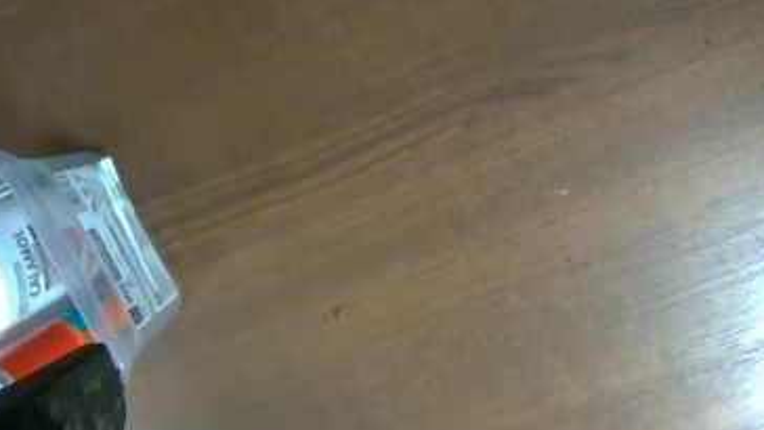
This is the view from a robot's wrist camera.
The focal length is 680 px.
Question: distance camera the container at (97, 231)
Round it.
Answer: 35 centimeters

Question: Which way should the end effector shift to line up with the container at (97, 231), left or right?
Answer: left

